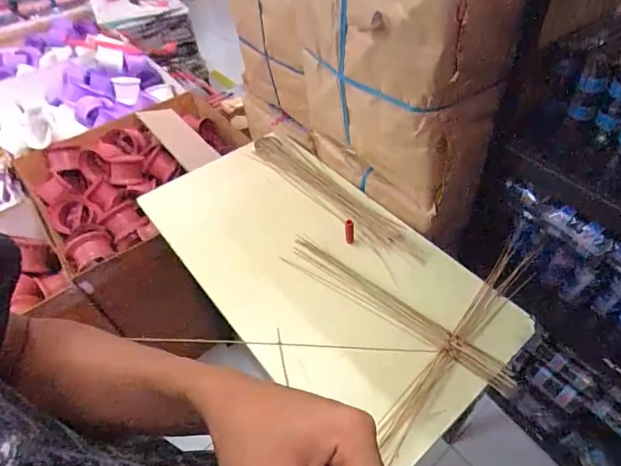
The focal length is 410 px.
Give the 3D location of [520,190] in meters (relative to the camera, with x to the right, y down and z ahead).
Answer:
(0.441, -0.090, 0.812)

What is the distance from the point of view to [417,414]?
1.925ft

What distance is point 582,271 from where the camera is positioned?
80.9 centimetres

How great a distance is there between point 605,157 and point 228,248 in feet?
2.450

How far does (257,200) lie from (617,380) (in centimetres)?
89.1

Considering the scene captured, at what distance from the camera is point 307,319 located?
28.99 inches

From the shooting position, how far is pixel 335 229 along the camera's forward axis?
83.9cm

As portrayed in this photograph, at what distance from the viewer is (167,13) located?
209.8 cm

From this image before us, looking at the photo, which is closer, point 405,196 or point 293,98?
point 405,196

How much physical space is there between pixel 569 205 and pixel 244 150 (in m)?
0.760

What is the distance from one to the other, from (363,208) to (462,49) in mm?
401

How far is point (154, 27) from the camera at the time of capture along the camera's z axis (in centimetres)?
217.7

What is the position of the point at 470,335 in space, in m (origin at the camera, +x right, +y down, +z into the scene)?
(0.275, 0.177, 0.675)

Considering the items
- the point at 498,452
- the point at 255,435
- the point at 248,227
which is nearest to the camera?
the point at 255,435

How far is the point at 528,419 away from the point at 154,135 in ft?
4.837

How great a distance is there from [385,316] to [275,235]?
29.6 cm

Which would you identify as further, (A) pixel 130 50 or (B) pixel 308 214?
(A) pixel 130 50

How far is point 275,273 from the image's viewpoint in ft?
2.668

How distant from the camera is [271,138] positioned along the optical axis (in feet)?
3.643

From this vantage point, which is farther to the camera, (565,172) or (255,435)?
(565,172)

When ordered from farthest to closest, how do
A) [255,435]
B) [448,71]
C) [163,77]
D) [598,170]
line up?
[163,77] → [598,170] → [448,71] → [255,435]

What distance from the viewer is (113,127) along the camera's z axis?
1434mm

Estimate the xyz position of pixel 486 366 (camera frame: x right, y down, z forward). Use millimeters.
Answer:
(279, 212, 621)
